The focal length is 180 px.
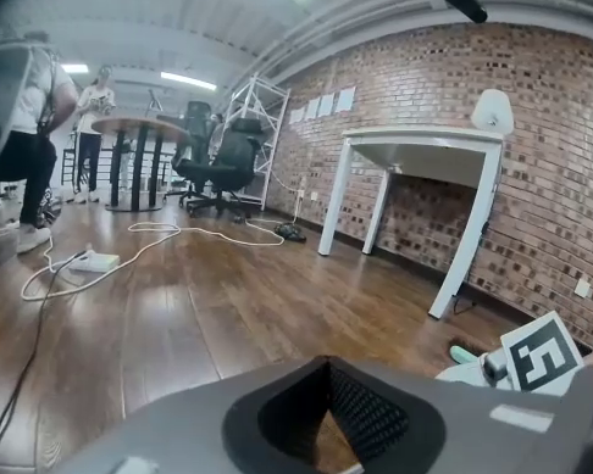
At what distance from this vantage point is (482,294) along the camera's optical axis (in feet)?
2.495

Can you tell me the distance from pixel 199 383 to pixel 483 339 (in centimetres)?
94.2

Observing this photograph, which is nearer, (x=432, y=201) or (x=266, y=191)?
(x=432, y=201)

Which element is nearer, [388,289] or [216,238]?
[388,289]

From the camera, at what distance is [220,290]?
1.776 ft

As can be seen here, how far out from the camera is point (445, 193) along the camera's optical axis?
101.6cm

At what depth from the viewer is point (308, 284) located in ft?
2.289

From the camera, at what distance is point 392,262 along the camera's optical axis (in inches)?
51.49

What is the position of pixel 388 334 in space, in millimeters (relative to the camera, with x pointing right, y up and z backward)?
(267, -284, -446)

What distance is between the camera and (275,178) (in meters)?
2.821

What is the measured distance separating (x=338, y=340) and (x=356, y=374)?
0.391 metres

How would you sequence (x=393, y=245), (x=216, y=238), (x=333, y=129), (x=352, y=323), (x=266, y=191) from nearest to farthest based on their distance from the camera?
(x=352, y=323)
(x=216, y=238)
(x=393, y=245)
(x=333, y=129)
(x=266, y=191)

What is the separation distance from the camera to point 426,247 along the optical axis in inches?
43.64

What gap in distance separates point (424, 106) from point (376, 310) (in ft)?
5.268

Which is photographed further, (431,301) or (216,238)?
(216,238)

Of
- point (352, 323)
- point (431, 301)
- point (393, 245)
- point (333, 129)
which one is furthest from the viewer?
point (333, 129)

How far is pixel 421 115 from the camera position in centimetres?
115.0

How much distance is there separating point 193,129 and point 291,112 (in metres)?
1.395

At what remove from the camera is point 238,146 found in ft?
6.342

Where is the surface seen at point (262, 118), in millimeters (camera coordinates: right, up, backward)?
(-561, 1868, -2738)

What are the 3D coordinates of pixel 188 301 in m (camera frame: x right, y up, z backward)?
(-0.298, -0.165, -0.453)

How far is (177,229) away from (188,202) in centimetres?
90.0

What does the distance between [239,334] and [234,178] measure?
158.4cm
